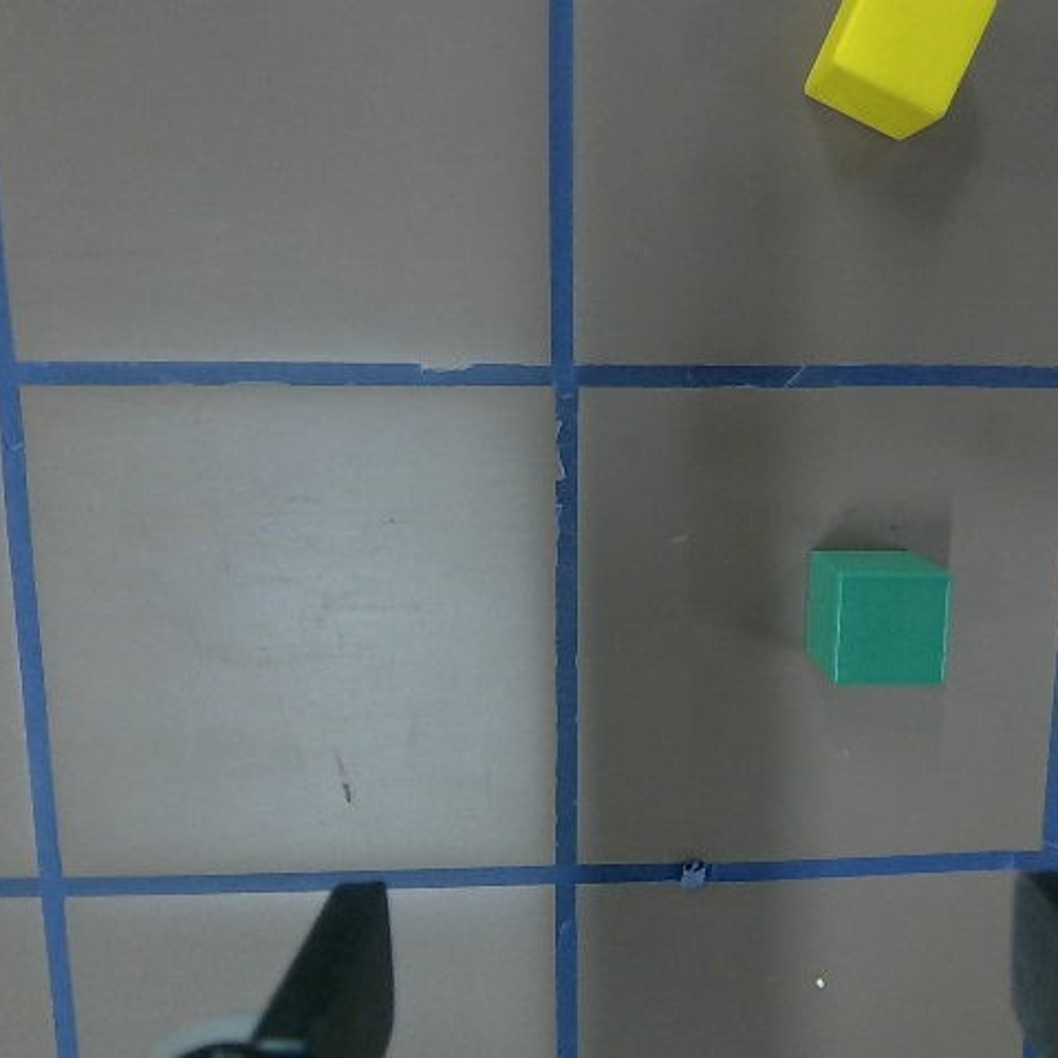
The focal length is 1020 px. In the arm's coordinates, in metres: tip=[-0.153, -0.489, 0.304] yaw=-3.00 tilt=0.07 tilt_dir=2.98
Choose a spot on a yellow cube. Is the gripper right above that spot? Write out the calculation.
Yellow cube: pixel (889, 67)
Spot straight below the gripper: (599, 569)
Error right in the image ~ 0.111 m
Error up in the image ~ 0.200 m
Image right, in the arm's axes = (cos(yaw), sin(yaw)) = (cos(-3.00), sin(-3.00)) = (-0.990, -0.141)
Image up, in the arm's axes = (-sin(yaw), cos(yaw)) = (0.141, -0.990)
Move = error right * image right + error up * image up = 0.111 * (-0.990, -0.141) + 0.200 * (0.141, -0.990) = (-0.082, -0.214) m
Goal = tip + move = (-0.153, -0.489) + (-0.082, -0.214) = (-0.235, -0.703) m
Length of the move = sqrt((-0.082)**2 + (-0.214)**2) = 0.229 m
Lined up (within 0.02 m)? 0.229 >= 0.02, so no
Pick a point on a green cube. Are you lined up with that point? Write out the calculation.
Green cube: pixel (880, 605)
Spot straight below the gripper: (599, 569)
Error right in the image ~ 0.115 m
Error up in the image ~ -0.010 m
Image right, in the arm's axes = (cos(yaw), sin(yaw)) = (cos(-3.00), sin(-3.00)) = (-0.990, -0.141)
Image up, in the arm's axes = (-sin(yaw), cos(yaw)) = (0.141, -0.990)
Move = error right * image right + error up * image up = 0.115 * (-0.990, -0.141) + (-0.010) * (0.141, -0.990) = (-0.115, -0.006) m
Goal = tip + move = (-0.153, -0.489) + (-0.115, -0.006) = (-0.268, -0.495) m
Length of the move = sqrt((-0.115)**2 + (-0.006)**2) = 0.115 m
Lined up (within 0.02 m)? 0.115 >= 0.02, so no
